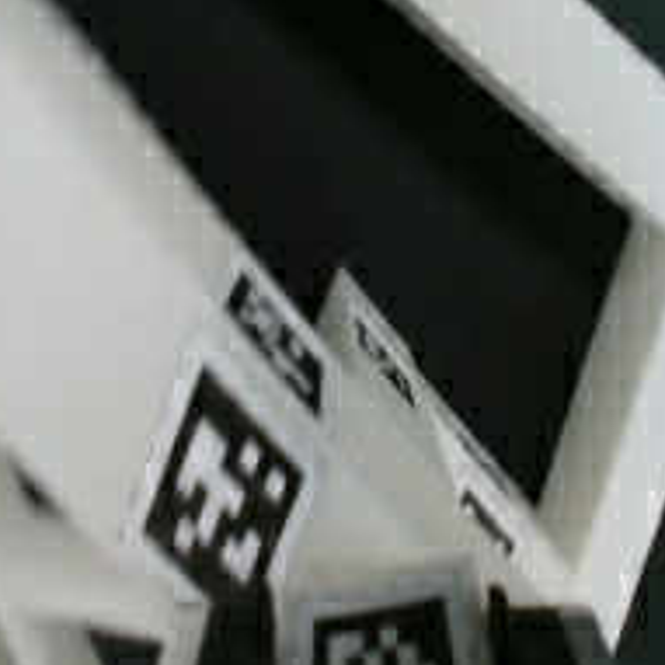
In the comparison between the spot at (280, 50) and the spot at (102, 252), the closer to the camera is the spot at (102, 252).
In the comparison between the spot at (182, 520) and the spot at (186, 50), the closer to the camera is the spot at (182, 520).
In the comparison between the spot at (635, 276) and the spot at (102, 436), the closer to the camera is the spot at (102, 436).
The spot at (315, 231) has a depth from the camera of 18.6 centimeters.
As the crow flies, the spot at (182, 520) to the spot at (315, 231) is 10.0 centimeters.
